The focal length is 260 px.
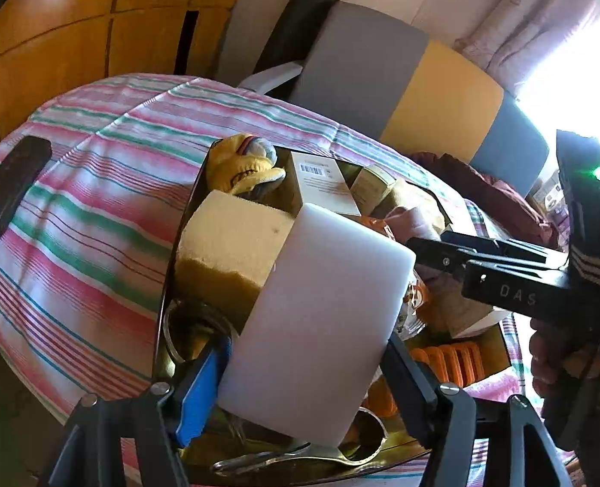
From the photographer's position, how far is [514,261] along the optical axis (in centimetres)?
11.6

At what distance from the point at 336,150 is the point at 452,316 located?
11.91 inches

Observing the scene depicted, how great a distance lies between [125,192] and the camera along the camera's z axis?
0.22m

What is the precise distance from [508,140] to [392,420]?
3.829ft

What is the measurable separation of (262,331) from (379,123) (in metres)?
0.99

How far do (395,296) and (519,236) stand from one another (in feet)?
2.05

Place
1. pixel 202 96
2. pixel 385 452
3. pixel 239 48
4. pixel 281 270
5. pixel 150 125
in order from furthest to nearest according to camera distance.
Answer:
pixel 239 48 > pixel 202 96 > pixel 150 125 > pixel 385 452 > pixel 281 270

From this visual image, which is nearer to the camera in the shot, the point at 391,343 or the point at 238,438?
the point at 391,343

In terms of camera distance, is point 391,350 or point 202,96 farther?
point 202,96

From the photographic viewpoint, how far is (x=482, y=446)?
0.15 m

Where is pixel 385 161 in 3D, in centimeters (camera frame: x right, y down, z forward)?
(14.9, -14.8, 43.2)

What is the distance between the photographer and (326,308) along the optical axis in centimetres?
10.1

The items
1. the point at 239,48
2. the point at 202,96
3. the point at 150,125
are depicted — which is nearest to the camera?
the point at 150,125

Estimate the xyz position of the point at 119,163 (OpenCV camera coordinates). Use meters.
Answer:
(-0.207, -0.096, 0.239)

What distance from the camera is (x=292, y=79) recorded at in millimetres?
869

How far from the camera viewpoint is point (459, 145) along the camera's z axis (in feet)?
2.78

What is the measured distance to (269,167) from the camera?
215 mm

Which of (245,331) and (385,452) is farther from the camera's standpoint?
(385,452)

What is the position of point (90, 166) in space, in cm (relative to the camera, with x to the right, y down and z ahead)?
(-24.1, -9.5, 22.1)

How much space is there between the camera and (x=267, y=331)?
3.84 inches

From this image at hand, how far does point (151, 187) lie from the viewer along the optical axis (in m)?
0.23

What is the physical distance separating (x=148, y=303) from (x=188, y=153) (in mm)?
196

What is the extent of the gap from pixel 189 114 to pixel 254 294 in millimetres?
344
